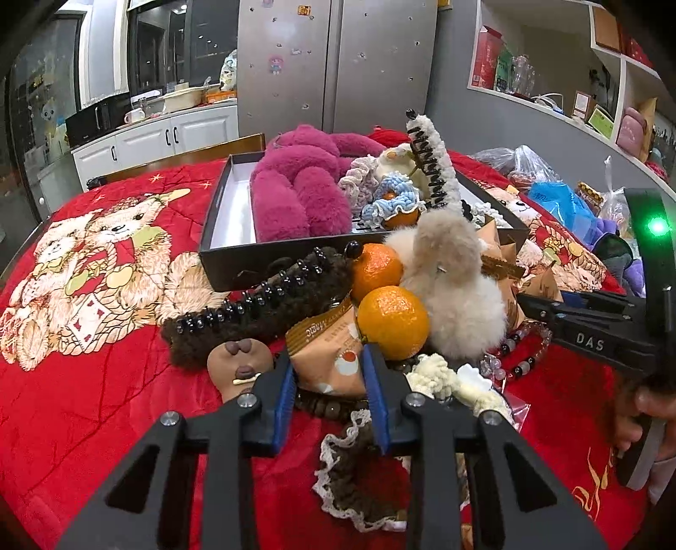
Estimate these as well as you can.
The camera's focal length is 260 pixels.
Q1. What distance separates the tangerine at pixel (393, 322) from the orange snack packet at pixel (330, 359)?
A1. About 1.4 inches, straight-line.

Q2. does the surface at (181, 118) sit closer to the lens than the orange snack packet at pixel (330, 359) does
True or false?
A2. False

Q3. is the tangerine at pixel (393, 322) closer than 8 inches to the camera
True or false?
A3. True

